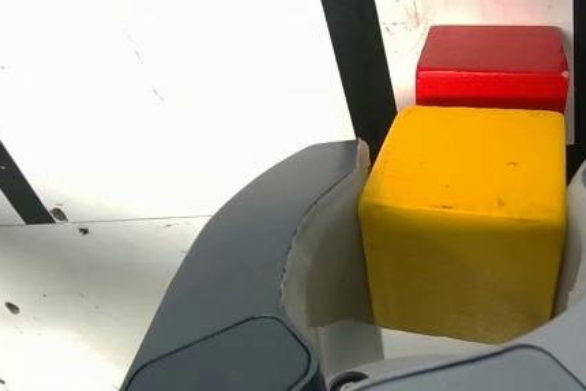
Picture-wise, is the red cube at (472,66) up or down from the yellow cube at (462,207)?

up

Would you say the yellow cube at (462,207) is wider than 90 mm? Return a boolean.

false

